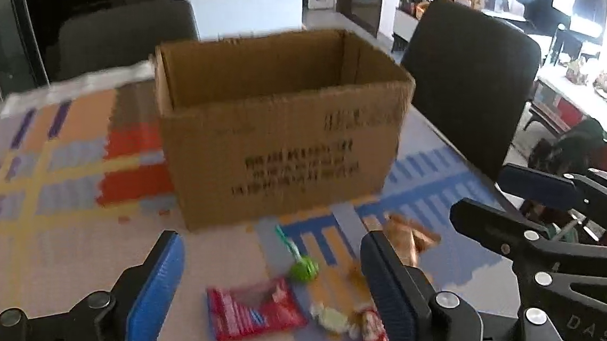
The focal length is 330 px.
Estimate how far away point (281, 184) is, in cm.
31.7
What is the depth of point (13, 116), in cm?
52.9
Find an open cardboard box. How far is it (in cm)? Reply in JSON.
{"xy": [284, 131], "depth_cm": 27.3}
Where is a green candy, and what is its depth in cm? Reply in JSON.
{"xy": [301, 268], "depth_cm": 27.9}
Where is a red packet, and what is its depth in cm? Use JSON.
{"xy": [255, 309], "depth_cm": 25.4}
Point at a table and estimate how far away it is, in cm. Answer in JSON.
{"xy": [89, 132], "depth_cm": 47.7}
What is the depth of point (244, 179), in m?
0.30
